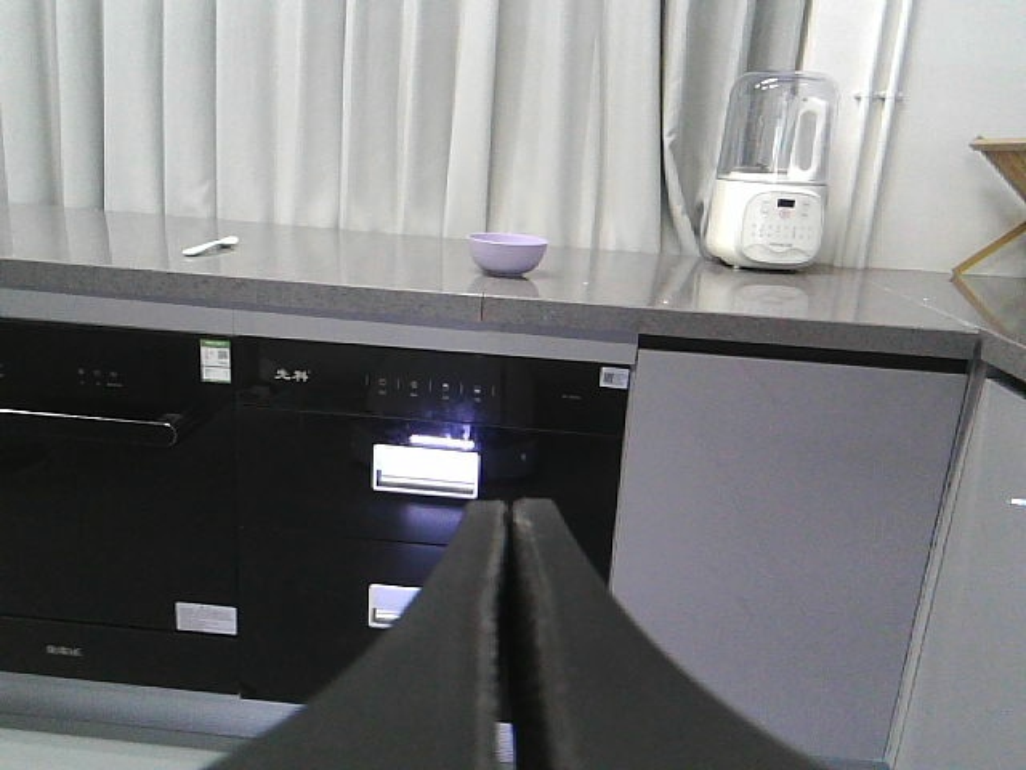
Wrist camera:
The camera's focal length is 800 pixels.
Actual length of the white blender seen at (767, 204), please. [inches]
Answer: I'd say 14.4 inches.
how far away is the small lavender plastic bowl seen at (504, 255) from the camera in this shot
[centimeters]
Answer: Close to 125.5 centimeters.
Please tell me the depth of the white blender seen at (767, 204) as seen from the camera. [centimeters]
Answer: Somewhere near 149.1 centimeters.
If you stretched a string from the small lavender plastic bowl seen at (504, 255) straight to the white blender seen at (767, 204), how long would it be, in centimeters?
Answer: It's about 55.2 centimeters.
